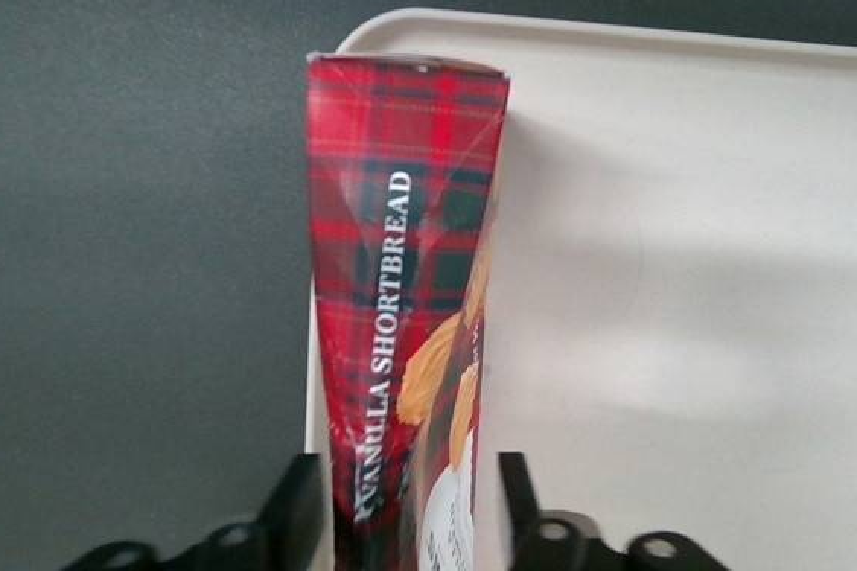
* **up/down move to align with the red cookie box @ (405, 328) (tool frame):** Up: 5cm.
